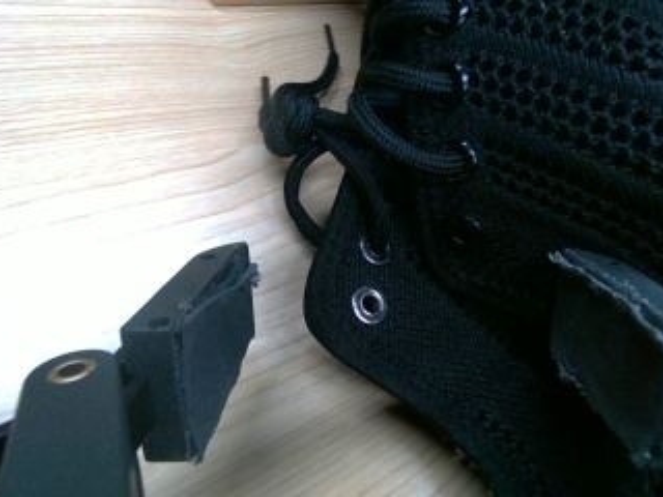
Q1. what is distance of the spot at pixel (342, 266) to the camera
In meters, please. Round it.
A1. 0.10

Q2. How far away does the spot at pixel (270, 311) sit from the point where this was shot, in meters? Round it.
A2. 0.13

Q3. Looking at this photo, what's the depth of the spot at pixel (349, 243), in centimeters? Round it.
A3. 10

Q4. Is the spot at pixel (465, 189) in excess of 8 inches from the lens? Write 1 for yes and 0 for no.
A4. 0

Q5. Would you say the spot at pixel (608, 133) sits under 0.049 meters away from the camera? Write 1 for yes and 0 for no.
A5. 0

